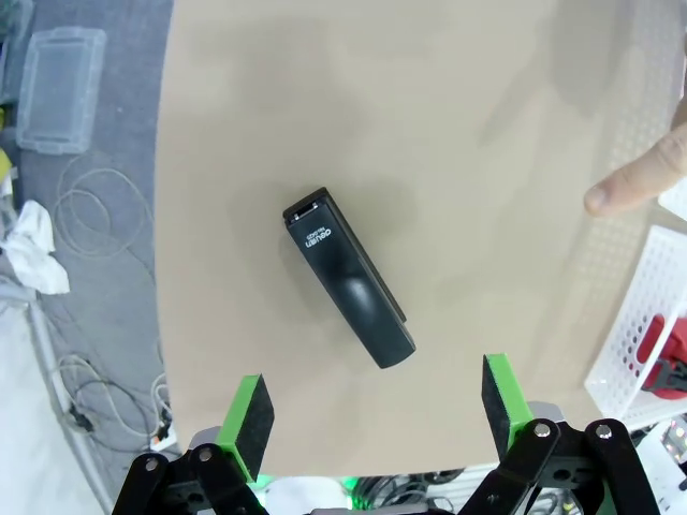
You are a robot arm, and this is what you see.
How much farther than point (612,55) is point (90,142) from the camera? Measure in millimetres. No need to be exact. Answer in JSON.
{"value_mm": 747}
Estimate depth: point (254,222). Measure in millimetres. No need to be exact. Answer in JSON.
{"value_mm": 253}
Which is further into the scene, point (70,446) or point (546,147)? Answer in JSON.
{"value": "point (70,446)"}
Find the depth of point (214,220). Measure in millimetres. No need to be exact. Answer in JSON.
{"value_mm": 249}
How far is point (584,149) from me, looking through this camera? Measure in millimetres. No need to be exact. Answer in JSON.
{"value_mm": 259}
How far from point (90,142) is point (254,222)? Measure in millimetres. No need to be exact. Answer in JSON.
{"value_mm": 1073}
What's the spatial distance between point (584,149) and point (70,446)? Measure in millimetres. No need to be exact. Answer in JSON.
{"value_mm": 2054}
